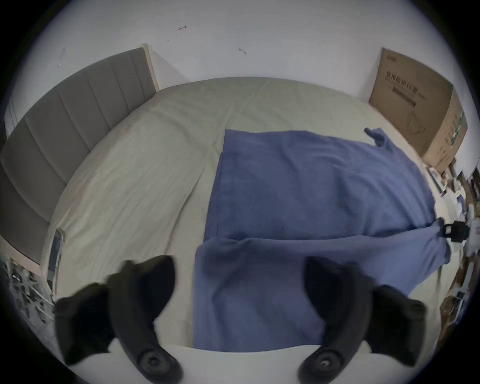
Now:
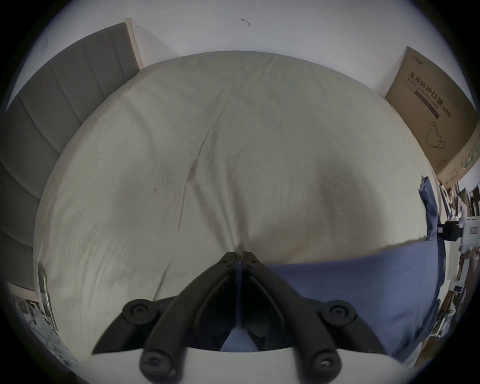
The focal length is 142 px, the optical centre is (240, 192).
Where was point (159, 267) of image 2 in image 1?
[192, 187]
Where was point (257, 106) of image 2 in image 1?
[251, 115]
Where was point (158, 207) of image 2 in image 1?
[194, 161]
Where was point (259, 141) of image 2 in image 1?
[251, 132]
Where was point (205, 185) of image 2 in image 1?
[221, 151]
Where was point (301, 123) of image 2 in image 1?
[278, 122]
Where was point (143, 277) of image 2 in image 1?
[180, 195]
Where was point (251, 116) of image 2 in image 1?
[247, 120]
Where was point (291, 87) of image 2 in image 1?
[275, 102]
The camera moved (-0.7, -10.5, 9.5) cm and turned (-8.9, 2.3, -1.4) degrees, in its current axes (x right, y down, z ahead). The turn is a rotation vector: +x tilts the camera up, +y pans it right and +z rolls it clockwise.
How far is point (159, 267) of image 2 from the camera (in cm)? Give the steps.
Same point in image 1: (192, 187)
Lens distortion: too large to triangulate
Depth ≈ 9.9 cm
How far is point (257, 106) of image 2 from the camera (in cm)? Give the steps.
Same point in image 1: (251, 115)
Lens distortion: too large to triangulate
Depth ≈ 19.5 cm
